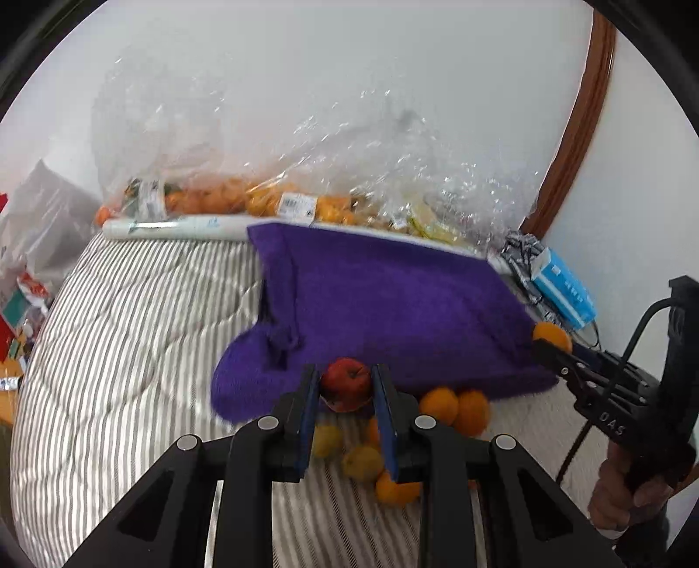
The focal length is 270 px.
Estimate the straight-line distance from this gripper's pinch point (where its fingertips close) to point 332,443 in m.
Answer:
0.070

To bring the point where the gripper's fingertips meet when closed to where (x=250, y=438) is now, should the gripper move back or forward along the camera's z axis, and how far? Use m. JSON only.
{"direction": "back", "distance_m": 0.063}

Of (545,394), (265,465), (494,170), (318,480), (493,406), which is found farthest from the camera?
(494,170)

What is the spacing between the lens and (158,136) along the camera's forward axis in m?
0.216

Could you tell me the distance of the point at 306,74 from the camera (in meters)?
0.294

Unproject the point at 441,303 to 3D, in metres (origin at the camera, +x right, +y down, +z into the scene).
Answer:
(0.122, 0.000, 0.324)

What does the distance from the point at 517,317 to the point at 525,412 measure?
0.130 meters

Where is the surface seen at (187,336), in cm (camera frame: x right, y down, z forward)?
(-14.4, 3.0, 21.3)

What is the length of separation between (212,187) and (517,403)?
0.498 m

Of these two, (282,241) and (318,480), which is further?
(282,241)

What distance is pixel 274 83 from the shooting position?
294 millimetres

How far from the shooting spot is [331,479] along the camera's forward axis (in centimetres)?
16.3

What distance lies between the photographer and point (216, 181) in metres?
0.347

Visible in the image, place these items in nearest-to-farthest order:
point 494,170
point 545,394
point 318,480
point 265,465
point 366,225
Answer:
point 265,465, point 318,480, point 545,394, point 366,225, point 494,170

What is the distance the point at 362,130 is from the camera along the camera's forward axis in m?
0.349

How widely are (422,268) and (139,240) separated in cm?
39.5

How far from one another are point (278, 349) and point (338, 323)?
7.6 centimetres

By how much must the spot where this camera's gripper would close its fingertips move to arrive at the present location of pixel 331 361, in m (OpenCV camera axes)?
(-0.012, 0.016, 0.098)

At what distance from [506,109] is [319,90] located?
0.394 metres

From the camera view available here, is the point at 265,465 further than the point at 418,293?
No

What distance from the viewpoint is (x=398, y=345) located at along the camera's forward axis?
26.1cm

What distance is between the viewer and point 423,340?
0.899 feet

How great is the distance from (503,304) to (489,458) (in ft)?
1.088

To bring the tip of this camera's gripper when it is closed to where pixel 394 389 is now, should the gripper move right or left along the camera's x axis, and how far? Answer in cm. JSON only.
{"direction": "right", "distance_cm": 1.9}

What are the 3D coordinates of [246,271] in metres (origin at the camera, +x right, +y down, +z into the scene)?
(-0.112, -0.035, 0.287)

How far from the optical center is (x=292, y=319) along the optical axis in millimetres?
244

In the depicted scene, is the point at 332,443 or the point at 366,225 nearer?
the point at 332,443
